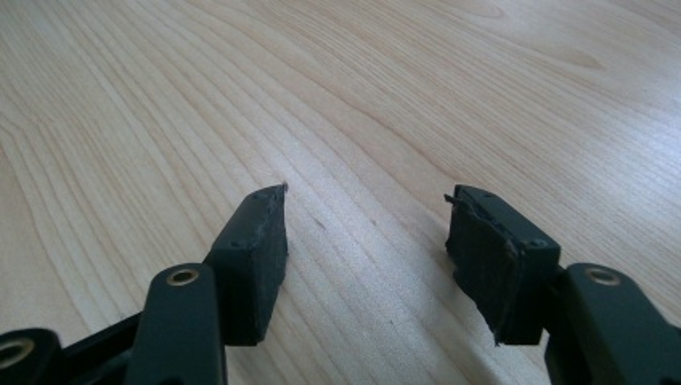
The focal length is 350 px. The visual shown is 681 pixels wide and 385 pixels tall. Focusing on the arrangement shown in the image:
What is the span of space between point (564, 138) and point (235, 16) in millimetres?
159

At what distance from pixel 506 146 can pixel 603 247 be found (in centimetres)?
4.5

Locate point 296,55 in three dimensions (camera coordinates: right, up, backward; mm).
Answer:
(-20, 62, -158)

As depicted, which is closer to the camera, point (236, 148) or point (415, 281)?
point (415, 281)

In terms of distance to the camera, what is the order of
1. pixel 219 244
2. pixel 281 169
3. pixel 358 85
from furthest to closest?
pixel 358 85
pixel 281 169
pixel 219 244

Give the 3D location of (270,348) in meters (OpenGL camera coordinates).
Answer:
(-0.019, -0.043, -0.095)

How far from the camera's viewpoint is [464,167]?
0.126 m

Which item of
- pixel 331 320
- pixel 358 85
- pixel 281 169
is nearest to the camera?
pixel 331 320

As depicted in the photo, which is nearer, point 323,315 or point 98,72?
point 323,315

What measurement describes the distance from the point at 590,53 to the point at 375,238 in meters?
0.137

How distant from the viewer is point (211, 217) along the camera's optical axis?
11.6cm

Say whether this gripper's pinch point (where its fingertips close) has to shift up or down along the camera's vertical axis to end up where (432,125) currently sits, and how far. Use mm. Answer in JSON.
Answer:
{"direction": "up", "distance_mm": 32}

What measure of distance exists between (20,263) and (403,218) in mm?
121

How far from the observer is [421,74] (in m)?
0.151

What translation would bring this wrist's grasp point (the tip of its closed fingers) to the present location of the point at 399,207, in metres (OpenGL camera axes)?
(0.011, 0.001, -0.005)

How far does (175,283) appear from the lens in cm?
6.1

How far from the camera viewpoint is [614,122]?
0.136 metres

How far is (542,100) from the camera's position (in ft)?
0.468

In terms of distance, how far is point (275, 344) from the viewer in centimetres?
9.5

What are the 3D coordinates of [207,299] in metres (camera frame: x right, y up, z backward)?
(-0.022, -0.017, -0.057)

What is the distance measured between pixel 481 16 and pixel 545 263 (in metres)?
0.152

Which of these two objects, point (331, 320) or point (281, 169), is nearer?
point (331, 320)

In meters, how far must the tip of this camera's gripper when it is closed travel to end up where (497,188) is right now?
0.047

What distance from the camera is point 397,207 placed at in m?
0.117

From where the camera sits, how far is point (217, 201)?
119mm

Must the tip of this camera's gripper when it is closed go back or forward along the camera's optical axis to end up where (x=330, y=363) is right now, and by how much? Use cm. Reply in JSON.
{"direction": "back", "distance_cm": 2.0}

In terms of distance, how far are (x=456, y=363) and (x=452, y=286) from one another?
2.1cm
